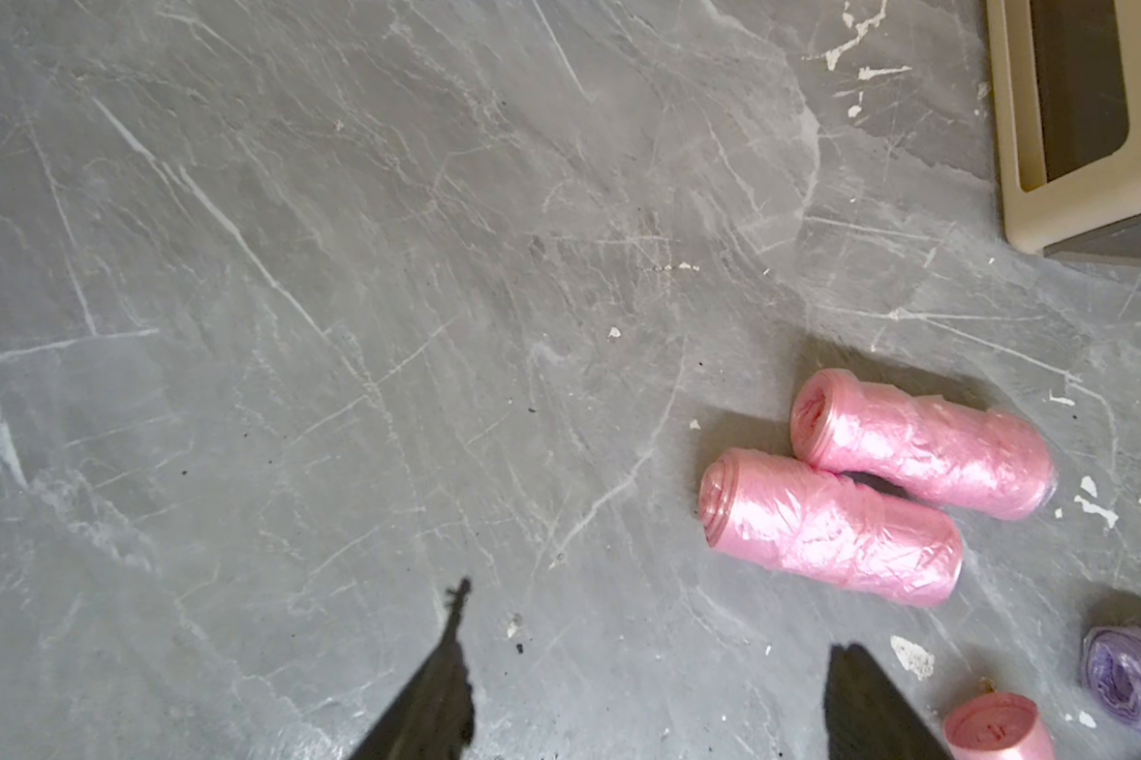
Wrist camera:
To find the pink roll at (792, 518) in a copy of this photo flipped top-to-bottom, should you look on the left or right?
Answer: Right
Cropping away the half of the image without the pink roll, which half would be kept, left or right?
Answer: Right
